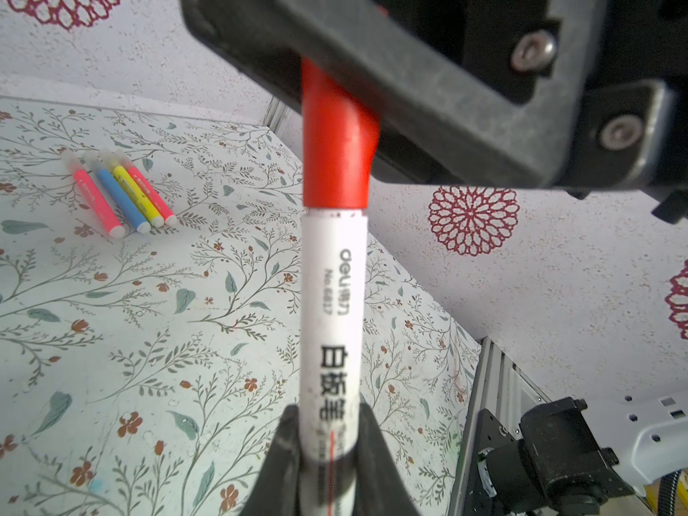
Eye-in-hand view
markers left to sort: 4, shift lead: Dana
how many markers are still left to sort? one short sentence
There are 4 markers left to sort.
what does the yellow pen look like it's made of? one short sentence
It looks like plastic.
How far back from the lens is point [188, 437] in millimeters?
Roughly 239 mm
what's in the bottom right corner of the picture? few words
part of a robot arm
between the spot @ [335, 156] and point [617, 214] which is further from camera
Point [617, 214]
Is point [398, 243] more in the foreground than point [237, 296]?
Nope
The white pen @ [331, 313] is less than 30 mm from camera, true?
Nope
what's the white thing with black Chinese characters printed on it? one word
Marker
